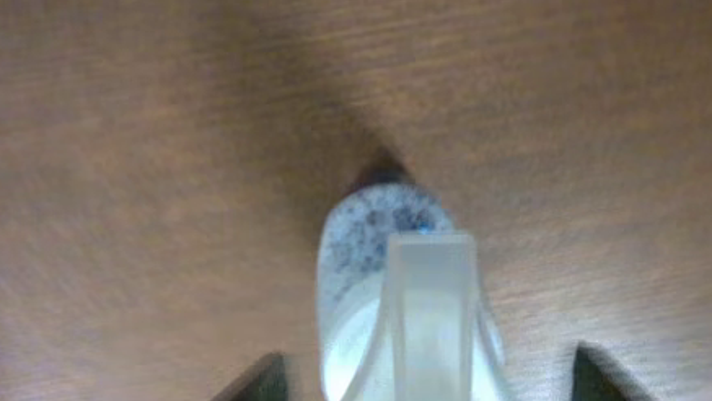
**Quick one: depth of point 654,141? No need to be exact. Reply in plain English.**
Point 654,141 sits 23cm from the camera.

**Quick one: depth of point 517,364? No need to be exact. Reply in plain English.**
Point 517,364 sits 25cm from the camera.

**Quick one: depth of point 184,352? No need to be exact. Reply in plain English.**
Point 184,352 sits 25cm from the camera.

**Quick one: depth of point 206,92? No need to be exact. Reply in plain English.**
Point 206,92 sits 24cm from the camera.

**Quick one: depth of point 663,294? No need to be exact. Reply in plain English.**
Point 663,294 sits 24cm from the camera.

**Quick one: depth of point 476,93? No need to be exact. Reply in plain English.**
Point 476,93 sits 23cm from the camera.

